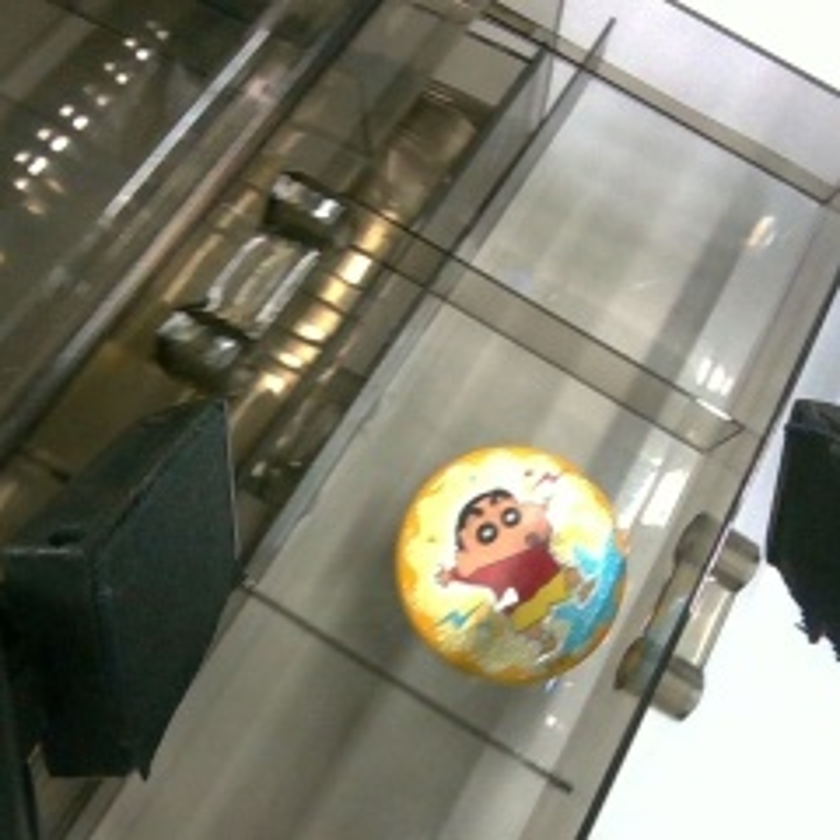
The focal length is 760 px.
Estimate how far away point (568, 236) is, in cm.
21.0
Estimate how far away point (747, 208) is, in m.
0.214
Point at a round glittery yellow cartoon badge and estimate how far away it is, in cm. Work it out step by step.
Position in the image: (509, 540)
Opposite edges: (509, 449), (509, 680)
Span in the image = 680 − 449 = 231 px
True span ≈ 4.2 cm
Depth = focal length × true span / span in the image = 760 × 4.2 / 231 = 13.8 cm
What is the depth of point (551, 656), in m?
0.138
